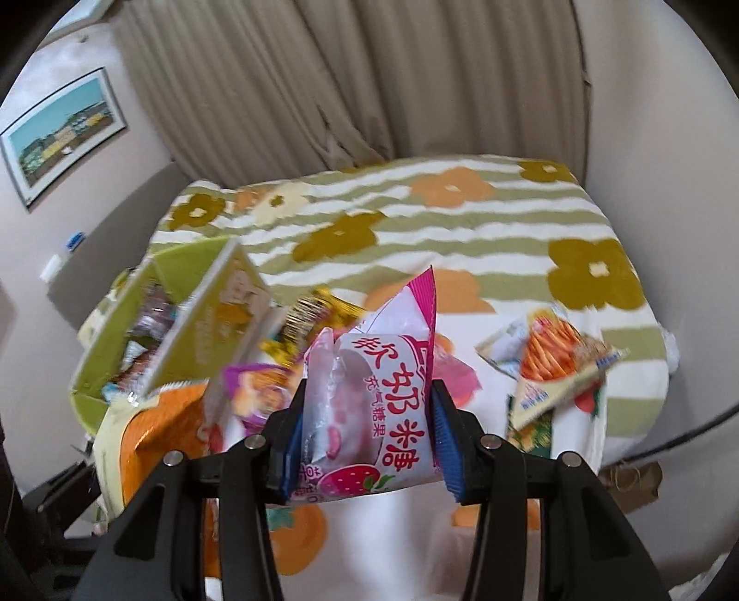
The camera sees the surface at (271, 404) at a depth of 22.2 centimetres.
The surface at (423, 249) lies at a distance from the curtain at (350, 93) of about 90.0 centimetres.
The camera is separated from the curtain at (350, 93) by 97.6 centimetres.
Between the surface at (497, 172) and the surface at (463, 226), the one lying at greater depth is the surface at (497, 172).
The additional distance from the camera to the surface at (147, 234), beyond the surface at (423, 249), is 38.8 centimetres.
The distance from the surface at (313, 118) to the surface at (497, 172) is 85.6 centimetres.
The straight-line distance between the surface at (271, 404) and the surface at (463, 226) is 68.5 centimetres.
